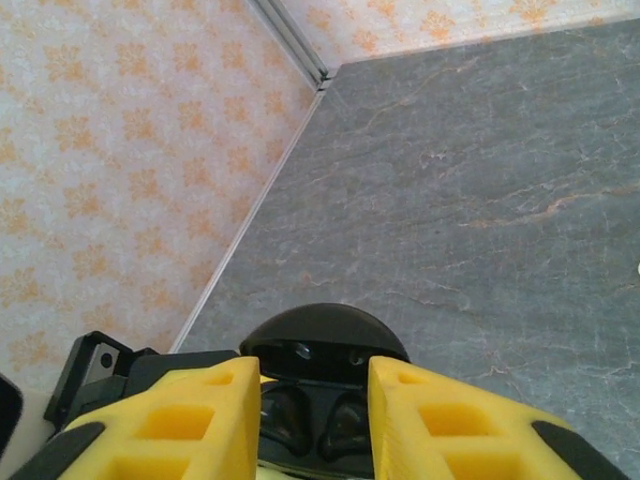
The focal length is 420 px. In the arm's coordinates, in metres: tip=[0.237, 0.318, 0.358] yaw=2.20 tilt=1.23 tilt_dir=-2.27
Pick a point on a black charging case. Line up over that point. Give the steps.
Black charging case: at (326, 342)
Going straight down, the gripper lands at: (355, 397)
Offset right in the image: about -0.002 m
Offset up in the image: about 0.011 m
Image right, in the arm's axes = (cos(yaw), sin(yaw)) = (cos(2.20), sin(2.20)) = (-0.589, 0.808)
Image up, in the arm's axes = (-sin(yaw), cos(yaw)) = (-0.808, -0.589)
Move = offset right * image right + offset up * image up = -0.002 * (-0.589, 0.808) + 0.011 * (-0.808, -0.589) = (-0.008, -0.008) m
Target = tip + move = (0.237, 0.318) + (-0.008, -0.008) = (0.229, 0.310) m
Length of the move = sqrt((-0.008)^2 + (-0.008)^2) = 0.011 m
Lined up before the move (within 0.02 m)? 0.011 < 0.02, so yes
